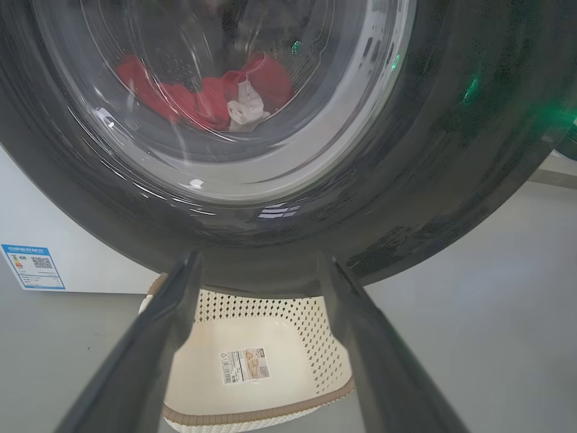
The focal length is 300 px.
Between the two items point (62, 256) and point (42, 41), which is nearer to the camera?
point (42, 41)

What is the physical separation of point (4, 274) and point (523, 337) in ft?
3.360

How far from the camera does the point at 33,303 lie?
45.4 centimetres

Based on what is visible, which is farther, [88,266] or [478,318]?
[478,318]

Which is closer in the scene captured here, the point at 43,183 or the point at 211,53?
the point at 43,183

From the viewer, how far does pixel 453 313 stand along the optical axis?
0.657 m

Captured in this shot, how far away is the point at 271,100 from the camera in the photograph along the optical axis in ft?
1.295

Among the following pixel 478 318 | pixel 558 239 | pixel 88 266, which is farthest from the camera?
pixel 558 239

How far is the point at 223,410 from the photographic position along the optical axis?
41.3 centimetres

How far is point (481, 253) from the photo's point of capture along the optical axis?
843 millimetres

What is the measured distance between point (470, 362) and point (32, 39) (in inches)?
30.94

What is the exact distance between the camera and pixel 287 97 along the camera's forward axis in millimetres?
387

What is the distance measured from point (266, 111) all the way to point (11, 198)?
348 millimetres

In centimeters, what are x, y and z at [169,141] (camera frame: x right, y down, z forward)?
(-14.8, -9.4, 35.3)

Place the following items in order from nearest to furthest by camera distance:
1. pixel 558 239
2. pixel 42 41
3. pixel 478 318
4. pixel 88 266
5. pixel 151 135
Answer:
1. pixel 42 41
2. pixel 151 135
3. pixel 88 266
4. pixel 478 318
5. pixel 558 239

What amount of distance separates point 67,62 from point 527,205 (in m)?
1.385

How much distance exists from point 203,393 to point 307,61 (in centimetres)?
47.4

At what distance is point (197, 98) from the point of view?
0.379m

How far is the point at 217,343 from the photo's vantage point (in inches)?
19.03

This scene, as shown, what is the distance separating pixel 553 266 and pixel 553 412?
1.572ft

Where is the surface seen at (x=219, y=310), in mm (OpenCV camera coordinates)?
(-119, 161, 501)

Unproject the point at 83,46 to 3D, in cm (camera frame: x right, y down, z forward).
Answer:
(-21.2, -17.8, 27.8)

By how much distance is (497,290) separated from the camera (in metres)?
0.745
